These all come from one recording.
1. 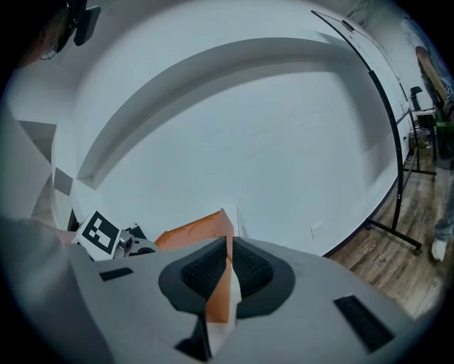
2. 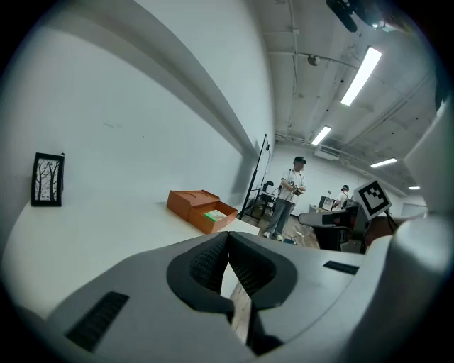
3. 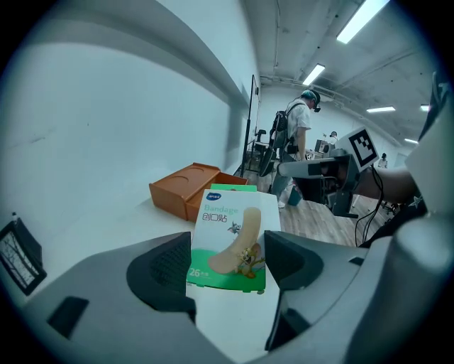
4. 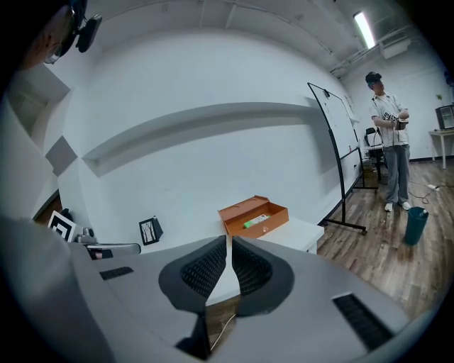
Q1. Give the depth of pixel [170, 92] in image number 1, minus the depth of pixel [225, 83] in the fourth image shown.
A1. -0.207 m

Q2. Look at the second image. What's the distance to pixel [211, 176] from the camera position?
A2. ~1.009 m

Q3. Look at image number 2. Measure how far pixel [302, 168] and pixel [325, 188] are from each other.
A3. ~4.284 m

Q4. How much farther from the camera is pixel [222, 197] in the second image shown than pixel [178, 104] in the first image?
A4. 1.007 m

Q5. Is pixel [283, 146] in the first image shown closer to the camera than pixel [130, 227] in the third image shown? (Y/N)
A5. N

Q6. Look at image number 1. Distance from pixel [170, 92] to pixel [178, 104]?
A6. ~0.071 m

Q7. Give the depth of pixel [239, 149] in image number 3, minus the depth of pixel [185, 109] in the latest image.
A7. 1.920 m

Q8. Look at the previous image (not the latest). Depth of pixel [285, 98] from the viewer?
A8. ~3.629 m

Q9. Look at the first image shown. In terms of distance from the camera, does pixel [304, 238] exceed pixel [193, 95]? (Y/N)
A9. Y

